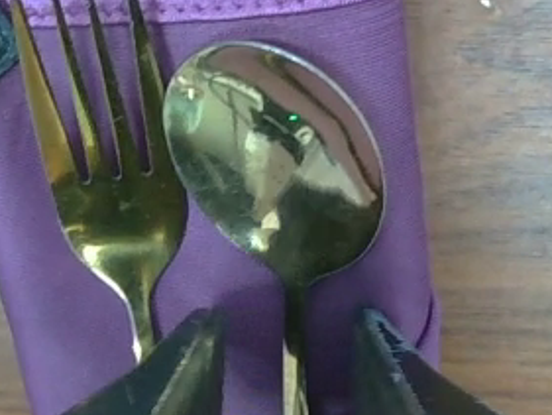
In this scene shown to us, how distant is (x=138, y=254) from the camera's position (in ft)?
0.462

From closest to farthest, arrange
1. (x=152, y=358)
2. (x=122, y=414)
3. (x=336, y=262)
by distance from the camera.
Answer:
(x=122, y=414) → (x=152, y=358) → (x=336, y=262)

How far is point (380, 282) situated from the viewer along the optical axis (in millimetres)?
140

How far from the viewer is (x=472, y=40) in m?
0.137

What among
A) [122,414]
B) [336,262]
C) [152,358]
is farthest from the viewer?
[336,262]

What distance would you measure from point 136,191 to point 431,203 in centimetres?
5.5

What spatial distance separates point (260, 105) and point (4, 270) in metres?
0.062

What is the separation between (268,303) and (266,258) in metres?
0.011

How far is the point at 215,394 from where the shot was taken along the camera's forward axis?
13.5 cm

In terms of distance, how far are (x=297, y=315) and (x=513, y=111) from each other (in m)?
0.054

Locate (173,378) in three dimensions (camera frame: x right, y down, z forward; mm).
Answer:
(-14, 23, 105)

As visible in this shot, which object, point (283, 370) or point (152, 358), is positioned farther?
point (283, 370)

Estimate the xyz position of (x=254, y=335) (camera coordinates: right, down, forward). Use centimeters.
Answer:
(-0.4, 2.4, 14.5)

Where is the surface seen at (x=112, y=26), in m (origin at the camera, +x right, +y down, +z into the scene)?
(-0.027, -0.029, 0.127)

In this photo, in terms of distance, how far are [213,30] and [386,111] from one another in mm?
31

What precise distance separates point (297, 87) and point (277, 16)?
11mm

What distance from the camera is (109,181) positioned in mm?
136

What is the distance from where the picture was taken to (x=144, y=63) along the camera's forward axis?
5.02 inches

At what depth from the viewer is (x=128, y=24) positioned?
12.7cm

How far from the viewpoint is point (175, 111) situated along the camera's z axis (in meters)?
0.129

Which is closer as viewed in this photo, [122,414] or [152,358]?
[122,414]

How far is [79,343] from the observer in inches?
5.95
